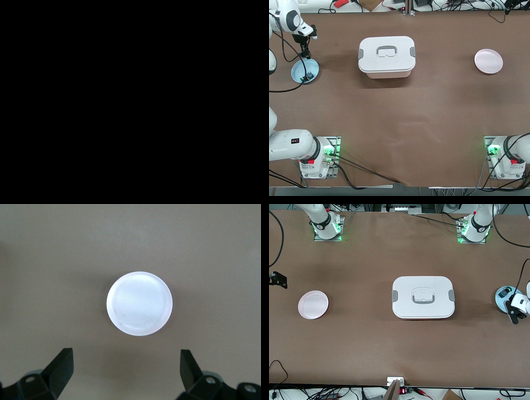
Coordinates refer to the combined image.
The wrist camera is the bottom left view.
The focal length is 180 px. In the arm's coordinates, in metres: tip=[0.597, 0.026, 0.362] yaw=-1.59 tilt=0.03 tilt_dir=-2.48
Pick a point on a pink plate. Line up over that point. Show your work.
Pink plate: pixel (139, 303)
Where the gripper would land: (133, 290)
Gap right in the image ≈ 0.017 m
Gap up in the image ≈ -0.037 m
Image right, in the arm's axes = (cos(yaw), sin(yaw)) = (cos(-1.59), sin(-1.59)) = (-0.019, -1.000)
Image up, in the arm's axes = (-sin(yaw), cos(yaw)) = (1.000, -0.019)
Move = gap right × image right + gap up × image up = 0.017 × (-0.019, -1.000) + (-0.037) × (1.000, -0.019) = (-0.037, -0.016) m
Target = tip + move = (0.597, 0.026) + (-0.037, -0.016) = (0.560, 0.010) m
Distance to move = √((-0.037)² + (-0.016)²) = 0.040 m
Already lined up (within 0.02 m)? 0.040 ≥ 0.02, so no
